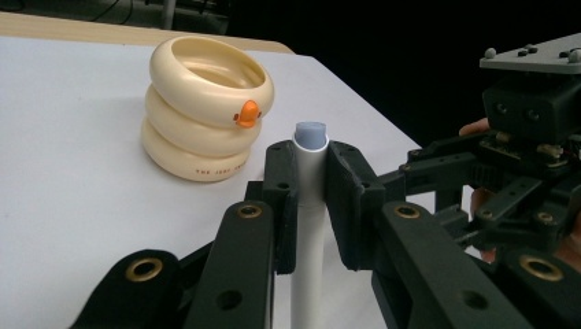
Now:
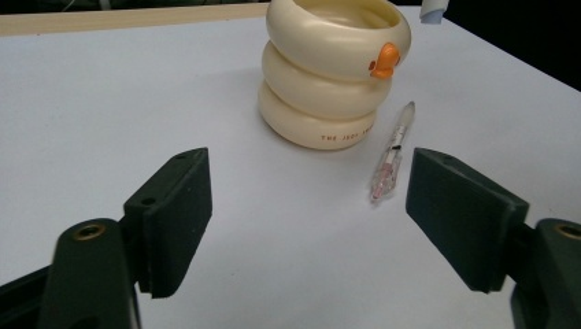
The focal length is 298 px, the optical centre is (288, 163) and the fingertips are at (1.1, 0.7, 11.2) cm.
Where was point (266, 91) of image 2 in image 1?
[148, 126]
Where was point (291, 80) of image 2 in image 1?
[170, 120]
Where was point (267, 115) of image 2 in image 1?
[149, 147]
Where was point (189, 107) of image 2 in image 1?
[68, 132]
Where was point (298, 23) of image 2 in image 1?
[176, 75]
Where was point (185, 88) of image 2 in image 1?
[65, 111]
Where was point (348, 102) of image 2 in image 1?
[219, 143]
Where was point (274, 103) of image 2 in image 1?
[155, 138]
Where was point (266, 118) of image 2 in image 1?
[147, 150]
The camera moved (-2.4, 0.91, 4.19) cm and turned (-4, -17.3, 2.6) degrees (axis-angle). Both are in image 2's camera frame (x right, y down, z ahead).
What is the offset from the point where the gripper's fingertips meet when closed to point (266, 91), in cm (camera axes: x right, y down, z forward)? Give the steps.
Same point in image 1: (148, 126)
Lens distortion: small, but the point shifts too little to triangulate reliably
Estimated depth ≈ 23.5 cm
Right of the camera = (x - centre x) · depth / focal length = (266 - 288) · 23.5 / 298 = -1.7 cm
Down from the camera = (y - centre y) · depth / focal length = (91 - 163) · 23.5 / 298 = -5.7 cm
From the fingertips = (right, down, depth) - fingertips = (-1.7, -5.7, 23.5) - (1.1, 0.7, 11.2) = (-2.8, -6.4, 12.3) cm
Would the fingertips close on that exact spot? no
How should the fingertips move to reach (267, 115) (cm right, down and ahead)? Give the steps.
Same point in image 1: (149, 147)
Lens distortion: small, but the point shifts too little to triangulate reliably
Estimated depth ≈ 23.7 cm
Right of the camera = (x - centre x) · depth / focal length = (267 - 288) · 23.7 / 298 = -1.7 cm
Down from the camera = (y - centre y) · depth / focal length = (115 - 163) · 23.7 / 298 = -3.8 cm
From the fingertips = (right, down, depth) - fingertips = (-1.7, -3.8, 23.7) - (1.1, 0.7, 11.2) = (-2.8, -4.5, 12.5) cm
Would the fingertips close on that exact spot? no
